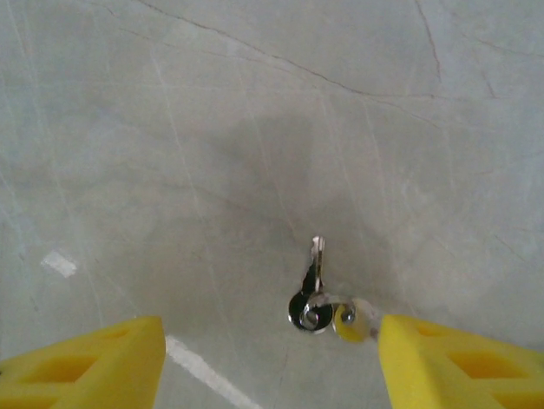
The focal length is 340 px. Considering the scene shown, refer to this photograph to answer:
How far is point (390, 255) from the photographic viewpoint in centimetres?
10.7

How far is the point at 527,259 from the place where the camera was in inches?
4.27

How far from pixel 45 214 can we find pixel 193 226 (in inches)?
1.76

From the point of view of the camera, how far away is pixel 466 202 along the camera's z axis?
105 millimetres

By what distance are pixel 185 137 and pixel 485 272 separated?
0.103 m

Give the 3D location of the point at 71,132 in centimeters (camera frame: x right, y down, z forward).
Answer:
(-5.8, -2.1, 9.8)

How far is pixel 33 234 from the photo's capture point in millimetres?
102

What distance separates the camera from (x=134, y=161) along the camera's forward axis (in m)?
0.100

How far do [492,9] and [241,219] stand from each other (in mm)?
94

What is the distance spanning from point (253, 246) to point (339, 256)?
0.027 metres

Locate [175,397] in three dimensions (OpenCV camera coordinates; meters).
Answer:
(-0.032, 0.064, 0.112)

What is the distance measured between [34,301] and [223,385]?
0.066 m

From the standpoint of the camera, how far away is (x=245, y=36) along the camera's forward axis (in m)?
0.096

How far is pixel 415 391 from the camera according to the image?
7.3 centimetres

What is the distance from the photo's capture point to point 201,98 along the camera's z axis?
0.098 metres

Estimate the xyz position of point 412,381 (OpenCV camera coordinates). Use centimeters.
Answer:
(3.1, 3.9, 7.4)

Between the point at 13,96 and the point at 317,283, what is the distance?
105mm

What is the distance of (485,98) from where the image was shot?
0.330ft
